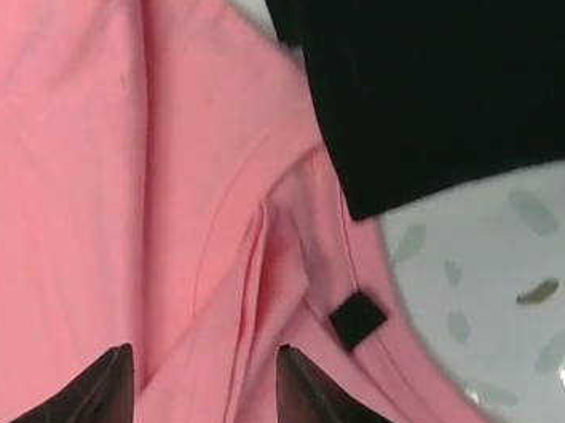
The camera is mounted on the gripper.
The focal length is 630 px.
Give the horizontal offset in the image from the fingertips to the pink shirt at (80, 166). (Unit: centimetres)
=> Left: 5.5 cm.
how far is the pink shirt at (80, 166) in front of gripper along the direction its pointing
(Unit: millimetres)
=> 136 mm.
